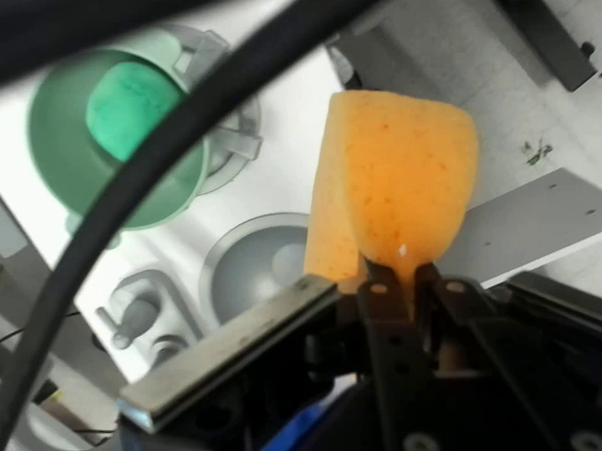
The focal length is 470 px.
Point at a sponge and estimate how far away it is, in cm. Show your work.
Pixel: (135, 96)
Opposite edges: (95, 140), (158, 69)
Apparent size = sqrt((158 - 95)^2 + (140 - 69)^2) = 95 px
Physical size: about 5.7 cm
Distance = focal length * physical size / apparent size = 470 * 5.7 / 95 = 28.2 cm
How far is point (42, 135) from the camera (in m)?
0.312
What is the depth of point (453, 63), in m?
1.188
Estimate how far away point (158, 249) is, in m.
0.406
